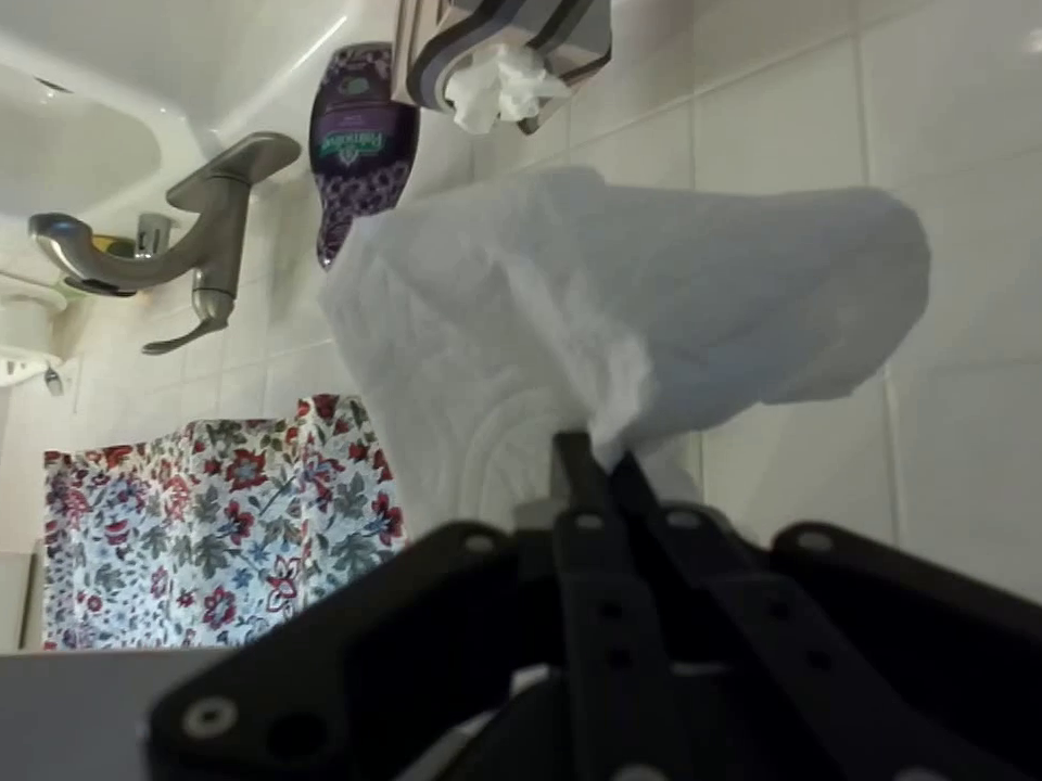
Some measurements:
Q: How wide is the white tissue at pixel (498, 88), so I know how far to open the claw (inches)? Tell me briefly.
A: Close to 2.7 in.
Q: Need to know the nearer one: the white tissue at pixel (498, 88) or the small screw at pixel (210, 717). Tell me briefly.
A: The small screw is closer to the camera.
